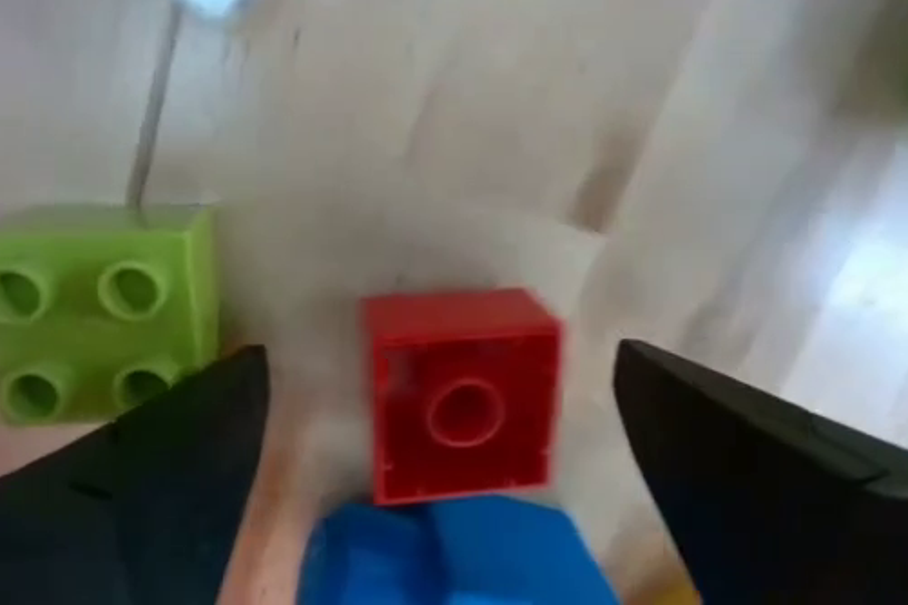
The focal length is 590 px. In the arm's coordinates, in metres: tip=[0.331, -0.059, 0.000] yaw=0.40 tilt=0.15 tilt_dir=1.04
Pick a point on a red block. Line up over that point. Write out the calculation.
Red block: pixel (464, 345)
Going straight down, the gripper lands at: (455, 375)
Offset right in the image ~ -0.001 m
Offset up in the image ~ 0.009 m
Image right, in the arm's axes = (cos(yaw), sin(yaw)) = (cos(0.40), sin(0.40)) = (0.921, 0.389)
Image up, in the arm's axes = (-sin(yaw), cos(yaw)) = (-0.389, 0.921)
Move = offset right * image right + offset up * image up = -0.001 * (0.921, 0.389) + 0.009 * (-0.389, 0.921) = (-0.004, 0.008) m
New position = tip + move = (0.331, -0.059) + (-0.004, 0.008) = (0.327, -0.051) m
Length of the move = sqrt((-0.004)**2 + 0.008**2) = 0.009 m
Lined up to begin with (within 0.02 m)? 0.009 < 0.02, so yes
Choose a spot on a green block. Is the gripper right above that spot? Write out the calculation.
Green block: pixel (95, 278)
Going straight down, the gripper lands at: (455, 375)
Offset right in the image ~ -0.057 m
Offset up in the image ~ 0.022 m
Image right, in the arm's axes = (cos(yaw), sin(yaw)) = (cos(0.40), sin(0.40)) = (0.921, 0.389)
Image up, in the arm's axes = (-sin(yaw), cos(yaw)) = (-0.389, 0.921)
Move = offset right * image right + offset up * image up = -0.057 * (0.921, 0.389) + 0.022 * (-0.389, 0.921) = (-0.061, -0.002) m
New position = tip + move = (0.331, -0.059) + (-0.061, -0.002) = (0.270, -0.061) m
Length of the move = sqrt((-0.061)**2 + (-0.002)**2) = 0.061 m
Lined up (within 0.02 m)? 0.061 >= 0.02, so no
